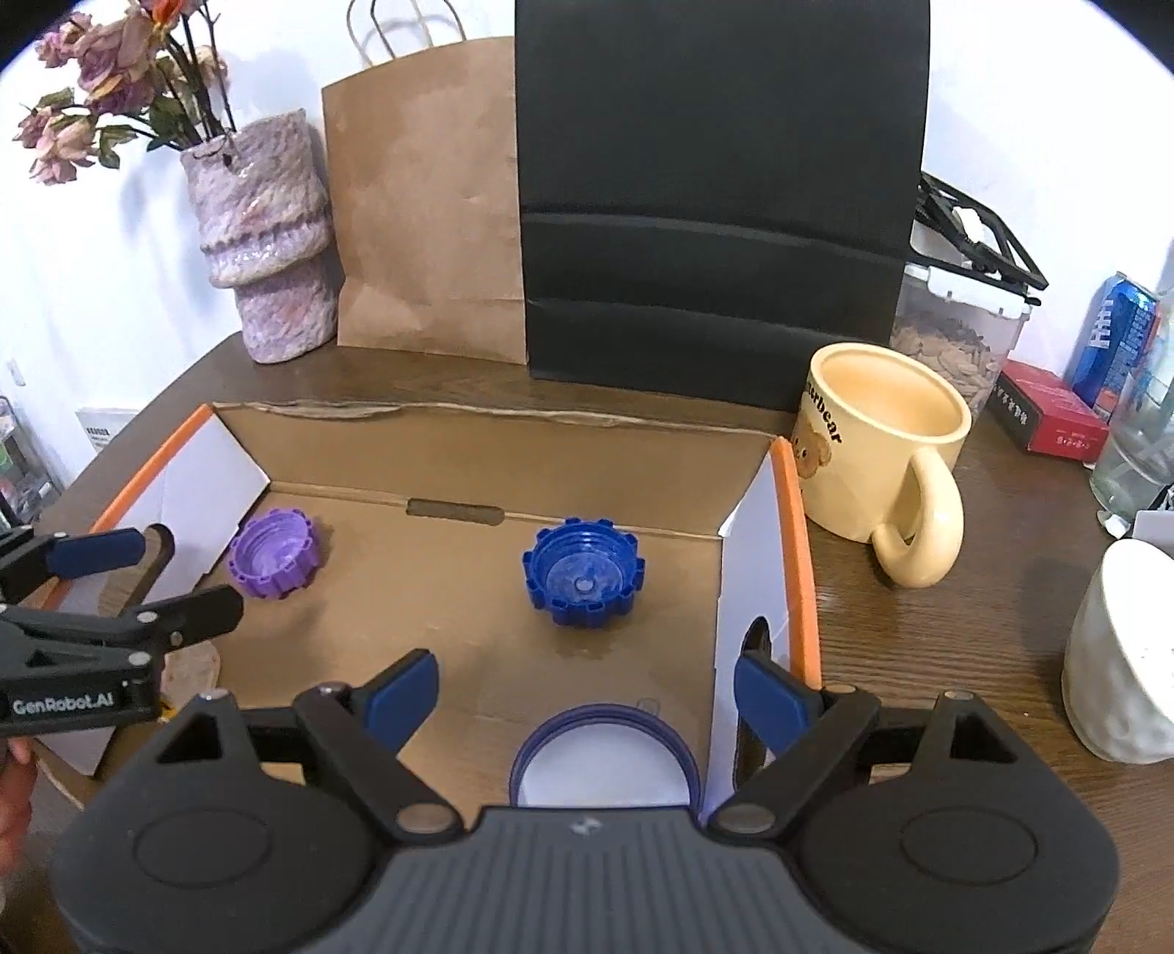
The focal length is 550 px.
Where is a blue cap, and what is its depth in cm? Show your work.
Location: (585, 571)
Edges: (524, 568), (643, 575)
Apparent size = sqrt((643 - 524)**2 + (575 - 568)**2) = 119 px
True size ~ 5.3 cm
Distance = focal length * true size / apparent size = 550 * 5.3 / 119 = 24.5 cm
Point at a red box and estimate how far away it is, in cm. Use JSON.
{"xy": [1037, 409], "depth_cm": 31.5}
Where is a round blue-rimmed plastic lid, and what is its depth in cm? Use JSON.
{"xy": [605, 753], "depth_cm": 20.0}
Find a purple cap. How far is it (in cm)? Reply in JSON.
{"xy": [275, 558], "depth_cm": 25.6}
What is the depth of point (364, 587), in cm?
26.2
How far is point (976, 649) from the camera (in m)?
0.223
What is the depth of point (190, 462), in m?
0.258
